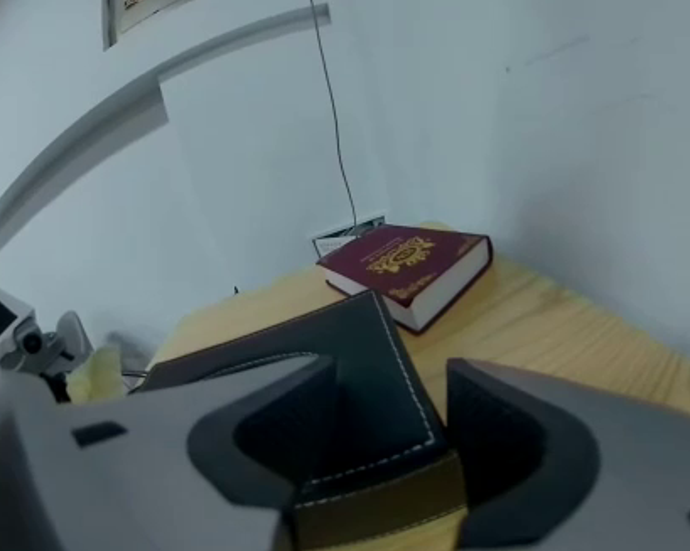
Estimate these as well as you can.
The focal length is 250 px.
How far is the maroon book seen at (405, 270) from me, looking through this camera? 30.5 cm.
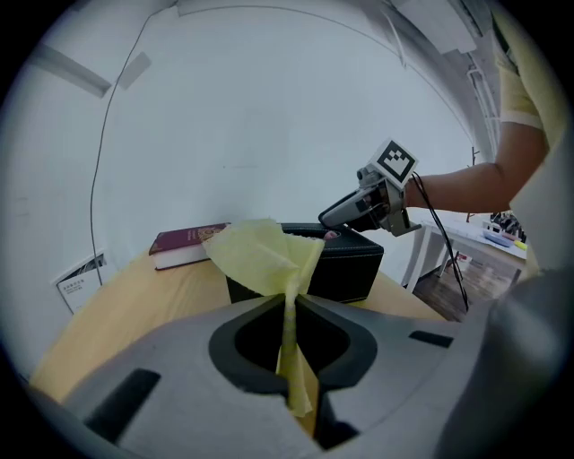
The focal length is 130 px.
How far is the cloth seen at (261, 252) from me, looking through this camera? 10.3 cm.
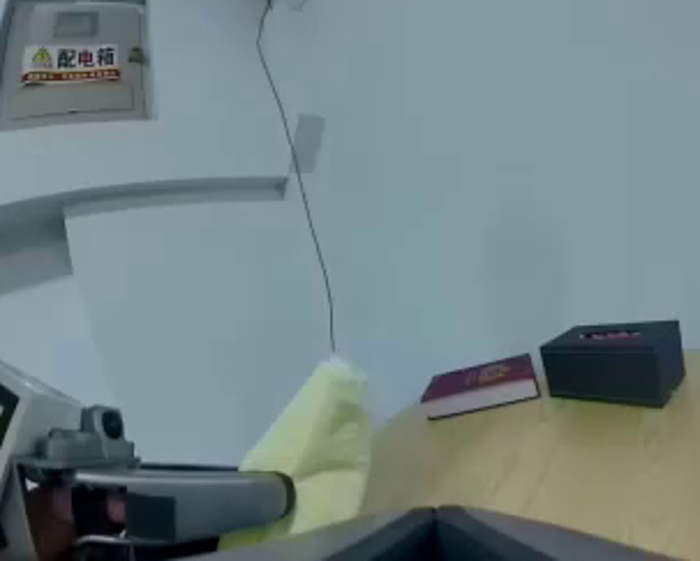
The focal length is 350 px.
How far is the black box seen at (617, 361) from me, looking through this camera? 38.5 cm.
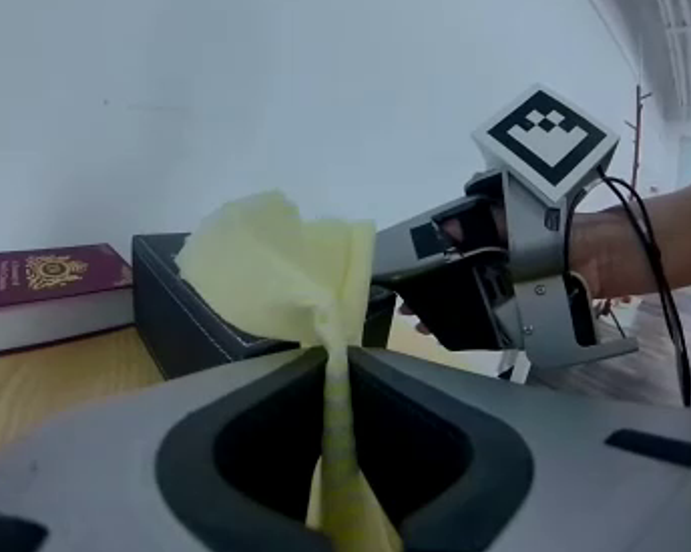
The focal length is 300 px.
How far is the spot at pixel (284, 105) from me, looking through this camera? 48.8 cm.
